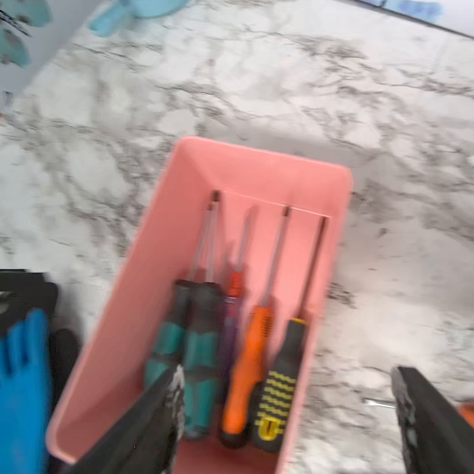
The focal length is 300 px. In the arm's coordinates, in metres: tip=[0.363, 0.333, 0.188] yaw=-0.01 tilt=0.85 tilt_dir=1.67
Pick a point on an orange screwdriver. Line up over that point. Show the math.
Orange screwdriver: at (249, 370)
Spot straight below the gripper: (302, 368)
Offset right in the picture ≈ -0.047 m
Offset up in the picture ≈ -0.005 m
Picture right, in the arm's axes = (cos(yaw), sin(yaw)) = (cos(-0.01), sin(-0.01)) = (1.000, -0.010)
Picture up, in the arm's axes = (-sin(yaw), cos(yaw)) = (0.010, 1.000)
Move = offset right × picture right + offset up × picture up = -0.047 × (1.000, -0.010) + (-0.005) × (0.010, 1.000) = (-0.047, -0.005) m
Target = tip + move = (0.363, 0.333) + (-0.047, -0.005) = (0.316, 0.328) m
Distance to move = √((-0.047)² + (-0.005)²) = 0.047 m
Lined up before the move (within 0.02 m)? 0.047 ≥ 0.02, so no
